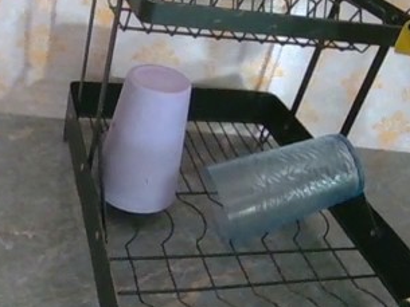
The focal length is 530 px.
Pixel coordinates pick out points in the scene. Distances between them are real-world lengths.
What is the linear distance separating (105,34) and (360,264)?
14.93 inches

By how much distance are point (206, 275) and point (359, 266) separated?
164 mm

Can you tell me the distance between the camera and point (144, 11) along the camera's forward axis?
37.5cm

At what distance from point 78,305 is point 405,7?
53.4 cm

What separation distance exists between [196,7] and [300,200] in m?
0.226

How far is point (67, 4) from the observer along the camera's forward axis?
1.949 feet

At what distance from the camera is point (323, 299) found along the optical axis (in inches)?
19.78

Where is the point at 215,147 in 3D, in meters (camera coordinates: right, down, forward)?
(0.012, -0.007, 0.697)

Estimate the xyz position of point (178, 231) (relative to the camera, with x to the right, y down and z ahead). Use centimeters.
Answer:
(-2.8, 7.6, 52.6)

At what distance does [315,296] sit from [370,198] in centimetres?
23.5

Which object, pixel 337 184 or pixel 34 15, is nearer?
pixel 337 184

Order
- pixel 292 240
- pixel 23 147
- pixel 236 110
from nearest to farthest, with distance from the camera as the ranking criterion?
1. pixel 292 240
2. pixel 23 147
3. pixel 236 110

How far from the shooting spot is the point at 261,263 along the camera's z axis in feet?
1.699

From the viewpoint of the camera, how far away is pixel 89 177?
1.607 ft

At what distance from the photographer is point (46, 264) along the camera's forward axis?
46.9cm

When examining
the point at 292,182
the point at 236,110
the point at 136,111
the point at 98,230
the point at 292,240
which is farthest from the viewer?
the point at 236,110

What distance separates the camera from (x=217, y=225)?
1.782 ft

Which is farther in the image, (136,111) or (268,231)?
(268,231)

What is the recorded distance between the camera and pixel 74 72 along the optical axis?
2.115ft

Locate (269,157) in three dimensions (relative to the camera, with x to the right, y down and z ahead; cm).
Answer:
(6.1, 0.4, 52.9)

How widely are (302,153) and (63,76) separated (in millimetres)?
307

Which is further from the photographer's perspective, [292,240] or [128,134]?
[292,240]

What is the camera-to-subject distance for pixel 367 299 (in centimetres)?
51.7
